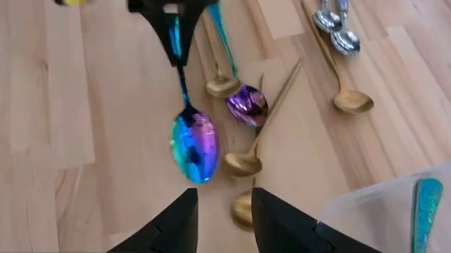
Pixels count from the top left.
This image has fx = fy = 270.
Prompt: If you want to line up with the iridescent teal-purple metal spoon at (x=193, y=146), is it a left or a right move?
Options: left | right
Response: left

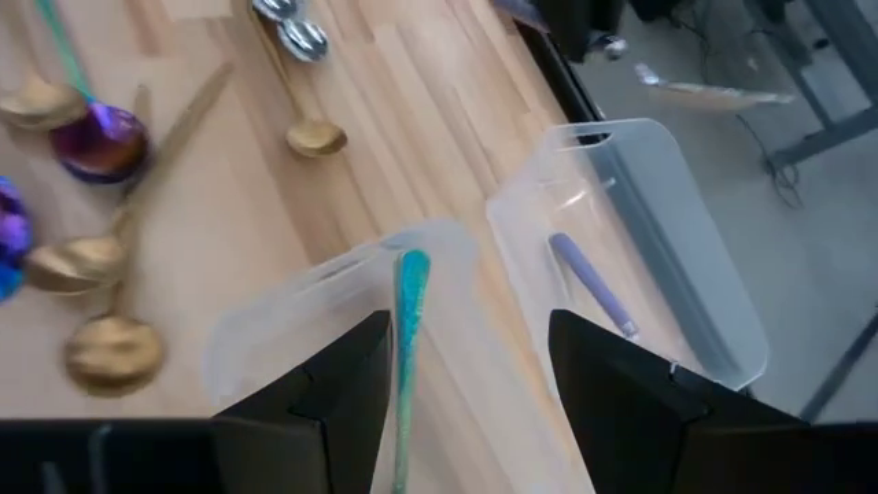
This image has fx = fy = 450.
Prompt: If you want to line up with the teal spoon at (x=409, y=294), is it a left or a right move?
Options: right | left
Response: left

